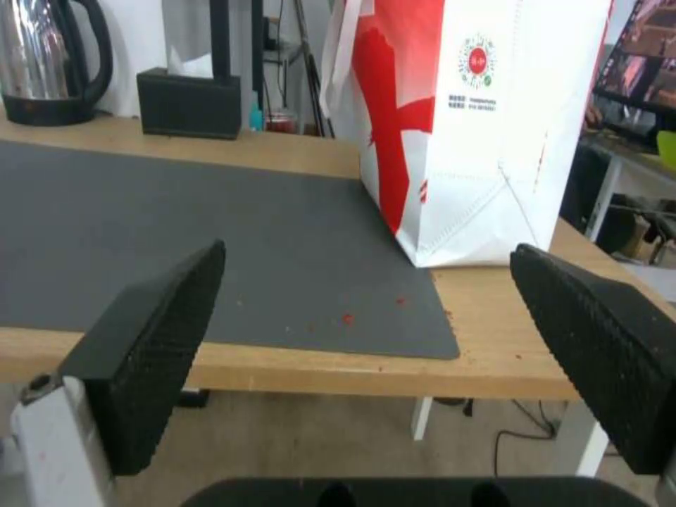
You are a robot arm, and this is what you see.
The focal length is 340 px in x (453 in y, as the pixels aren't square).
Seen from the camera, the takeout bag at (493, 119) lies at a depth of 39cm.
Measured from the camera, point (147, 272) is 37cm away.
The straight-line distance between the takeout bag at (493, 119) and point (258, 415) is 113cm.
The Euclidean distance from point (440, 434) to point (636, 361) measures 136cm.
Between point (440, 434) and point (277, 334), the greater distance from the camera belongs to point (440, 434).
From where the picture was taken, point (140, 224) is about 45cm away.
